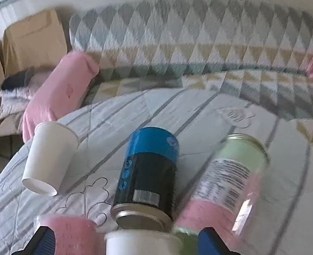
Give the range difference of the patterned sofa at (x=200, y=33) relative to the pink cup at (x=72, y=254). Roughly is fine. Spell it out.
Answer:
ninety-nine centimetres
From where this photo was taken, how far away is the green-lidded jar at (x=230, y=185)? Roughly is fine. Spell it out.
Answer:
nineteen centimetres
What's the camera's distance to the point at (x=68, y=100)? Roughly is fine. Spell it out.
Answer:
ninety-three centimetres
